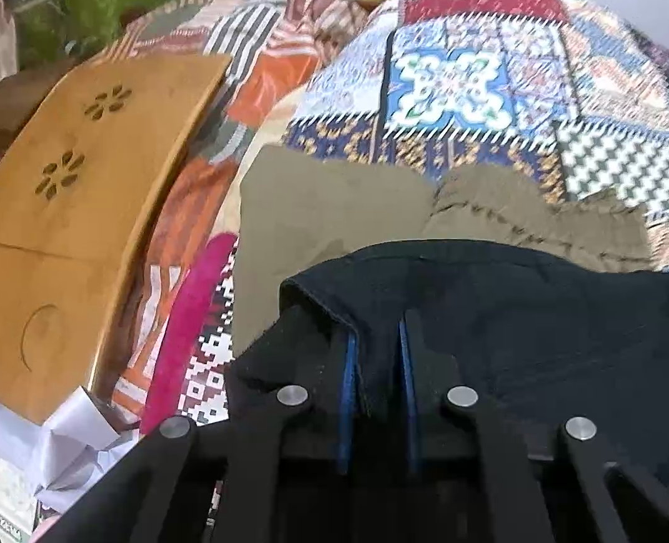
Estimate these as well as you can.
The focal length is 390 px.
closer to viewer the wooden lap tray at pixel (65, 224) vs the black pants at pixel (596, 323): The black pants
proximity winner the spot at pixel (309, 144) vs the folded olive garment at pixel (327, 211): The folded olive garment at pixel (327, 211)
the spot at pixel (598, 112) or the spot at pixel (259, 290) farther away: The spot at pixel (598, 112)
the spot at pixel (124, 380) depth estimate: 30.2 cm
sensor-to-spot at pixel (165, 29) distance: 57.9 cm
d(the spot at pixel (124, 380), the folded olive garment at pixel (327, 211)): 24.1 cm
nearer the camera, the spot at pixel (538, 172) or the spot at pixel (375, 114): The spot at pixel (538, 172)
